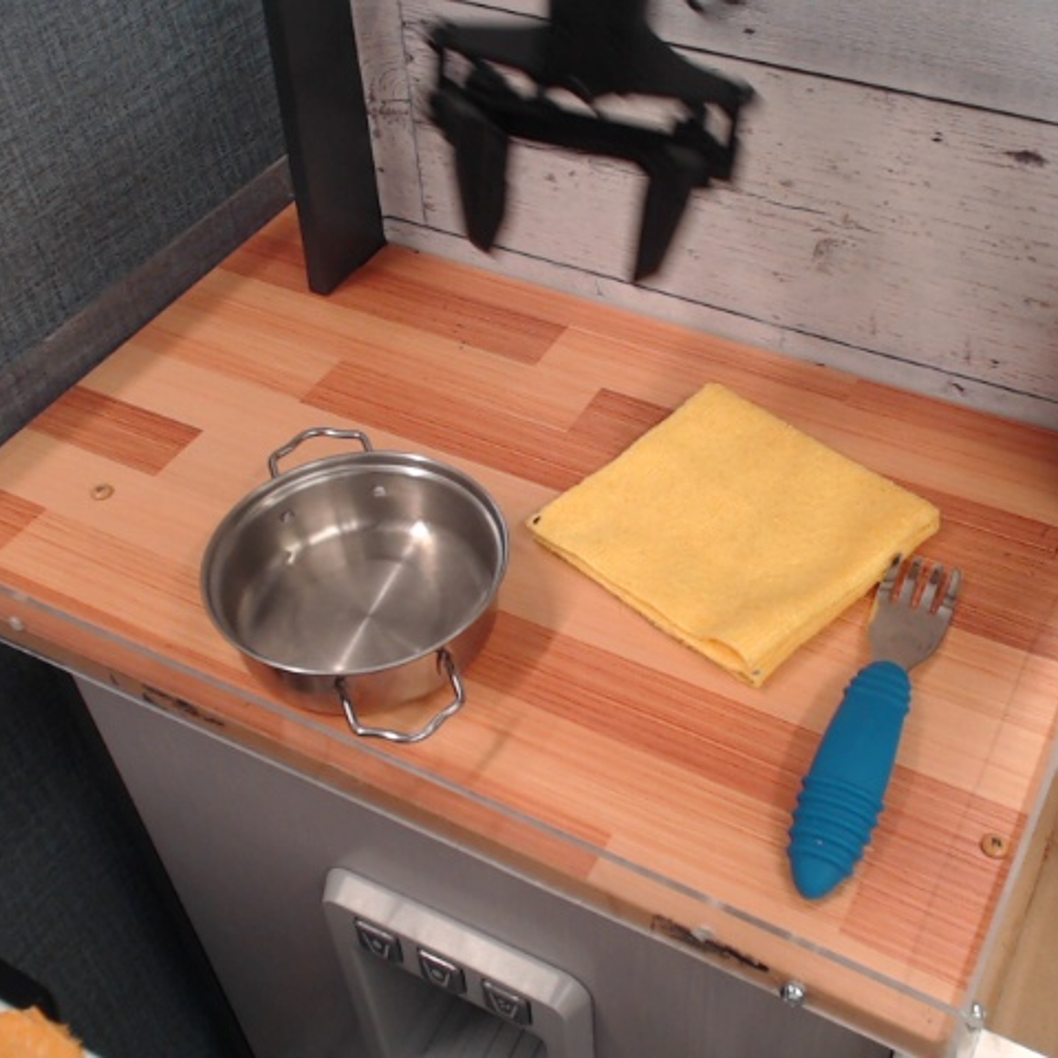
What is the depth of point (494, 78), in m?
0.419
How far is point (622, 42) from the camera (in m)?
0.393
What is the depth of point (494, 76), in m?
0.420
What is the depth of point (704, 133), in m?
0.414
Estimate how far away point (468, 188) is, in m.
0.432
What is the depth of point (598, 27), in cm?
39.1
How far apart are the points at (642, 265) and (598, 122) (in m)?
0.048
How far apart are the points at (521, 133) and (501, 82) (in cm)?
1.9
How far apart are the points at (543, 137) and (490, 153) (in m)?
0.018
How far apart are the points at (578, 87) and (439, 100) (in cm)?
4.9
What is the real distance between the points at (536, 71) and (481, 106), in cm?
2.1
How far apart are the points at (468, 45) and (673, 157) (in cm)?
7.1
